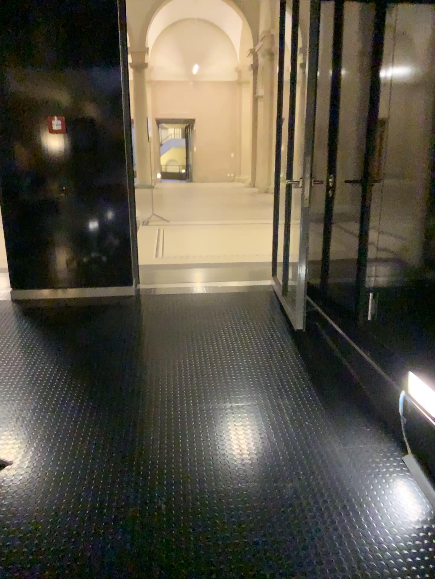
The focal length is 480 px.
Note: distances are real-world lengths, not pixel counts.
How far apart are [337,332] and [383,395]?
2.41 feet

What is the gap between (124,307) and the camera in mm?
4086

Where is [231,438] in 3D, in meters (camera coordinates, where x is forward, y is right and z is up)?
(2.40, 0.07, -0.77)

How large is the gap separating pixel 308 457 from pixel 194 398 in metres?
0.75

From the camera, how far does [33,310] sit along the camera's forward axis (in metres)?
4.07

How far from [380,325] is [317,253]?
2.78 ft

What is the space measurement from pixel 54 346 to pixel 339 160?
2.54m

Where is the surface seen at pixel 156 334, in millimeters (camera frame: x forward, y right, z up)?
(3543, -441, -378)

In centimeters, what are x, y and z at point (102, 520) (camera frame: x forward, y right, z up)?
(191, -45, -94)

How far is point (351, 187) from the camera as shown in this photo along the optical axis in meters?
3.67

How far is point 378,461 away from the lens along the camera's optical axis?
7.34ft

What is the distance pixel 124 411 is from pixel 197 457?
0.55 m

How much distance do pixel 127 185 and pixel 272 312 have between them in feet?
5.38

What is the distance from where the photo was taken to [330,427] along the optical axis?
2480 millimetres

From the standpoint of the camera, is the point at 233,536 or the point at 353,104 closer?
the point at 233,536

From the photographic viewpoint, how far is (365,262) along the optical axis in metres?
3.35

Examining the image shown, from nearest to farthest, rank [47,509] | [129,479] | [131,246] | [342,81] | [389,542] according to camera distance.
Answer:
[389,542] < [47,509] < [129,479] < [342,81] < [131,246]

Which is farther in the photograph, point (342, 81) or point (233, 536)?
point (342, 81)

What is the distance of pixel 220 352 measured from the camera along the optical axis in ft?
10.8

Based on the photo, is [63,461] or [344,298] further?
[344,298]

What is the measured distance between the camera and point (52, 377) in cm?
296

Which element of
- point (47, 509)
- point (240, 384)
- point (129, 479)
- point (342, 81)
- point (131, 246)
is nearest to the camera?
point (47, 509)

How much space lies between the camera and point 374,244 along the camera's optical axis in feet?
10.8
